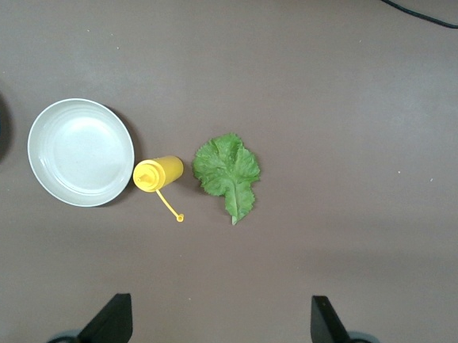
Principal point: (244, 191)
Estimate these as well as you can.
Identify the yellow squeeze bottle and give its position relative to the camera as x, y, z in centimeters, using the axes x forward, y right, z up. [43.6, -12.4, 2.5]
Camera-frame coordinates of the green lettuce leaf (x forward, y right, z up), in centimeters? [57.0, -3.0, 3.8]
